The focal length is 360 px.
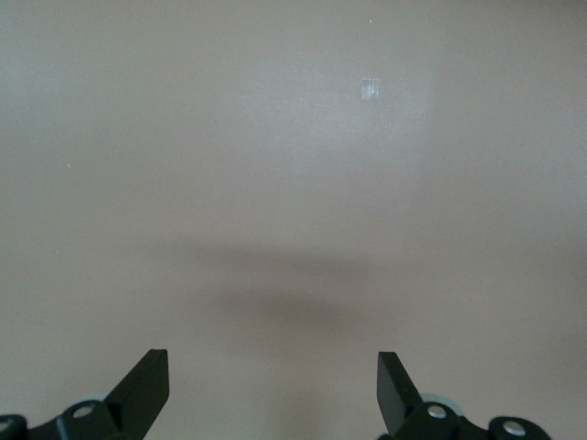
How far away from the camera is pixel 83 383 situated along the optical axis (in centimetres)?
62.6

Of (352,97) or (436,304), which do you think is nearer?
(352,97)

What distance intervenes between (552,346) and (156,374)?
0.672 meters

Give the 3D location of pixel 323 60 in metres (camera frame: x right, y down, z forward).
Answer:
(0.039, -0.239, 0.516)

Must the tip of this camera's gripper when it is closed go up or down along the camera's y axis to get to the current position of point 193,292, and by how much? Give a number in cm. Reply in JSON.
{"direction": "down", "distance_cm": 5.2}

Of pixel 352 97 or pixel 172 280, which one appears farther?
pixel 172 280

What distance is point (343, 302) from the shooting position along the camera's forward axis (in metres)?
0.583

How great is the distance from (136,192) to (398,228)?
1.369ft

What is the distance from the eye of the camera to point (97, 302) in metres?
0.596

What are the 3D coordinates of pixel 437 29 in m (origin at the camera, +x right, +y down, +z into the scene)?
(0.202, -0.278, 0.504)

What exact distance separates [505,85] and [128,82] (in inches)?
21.95

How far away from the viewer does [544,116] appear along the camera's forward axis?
521mm

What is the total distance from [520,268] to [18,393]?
89.0 cm

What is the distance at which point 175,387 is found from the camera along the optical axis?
0.621 m

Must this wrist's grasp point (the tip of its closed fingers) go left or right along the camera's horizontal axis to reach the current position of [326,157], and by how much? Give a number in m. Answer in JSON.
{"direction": "right", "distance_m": 0.057}

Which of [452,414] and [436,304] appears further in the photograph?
[436,304]

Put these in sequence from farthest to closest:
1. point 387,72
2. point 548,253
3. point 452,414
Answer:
1. point 548,253
2. point 387,72
3. point 452,414

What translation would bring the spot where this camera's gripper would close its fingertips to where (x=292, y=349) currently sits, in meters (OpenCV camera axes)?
(0.003, 0.151, 0.437)

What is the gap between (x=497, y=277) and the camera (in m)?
0.567

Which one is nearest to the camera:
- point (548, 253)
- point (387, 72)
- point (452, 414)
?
point (452, 414)

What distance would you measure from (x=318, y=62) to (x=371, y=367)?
19.47 inches

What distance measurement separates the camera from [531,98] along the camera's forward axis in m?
0.517

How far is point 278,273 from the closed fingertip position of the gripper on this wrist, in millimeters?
414

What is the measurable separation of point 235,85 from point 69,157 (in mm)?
285

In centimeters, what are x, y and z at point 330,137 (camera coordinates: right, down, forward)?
(5.2, -13.1, 53.5)

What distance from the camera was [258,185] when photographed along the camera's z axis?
552mm

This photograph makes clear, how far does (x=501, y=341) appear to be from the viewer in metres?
0.586
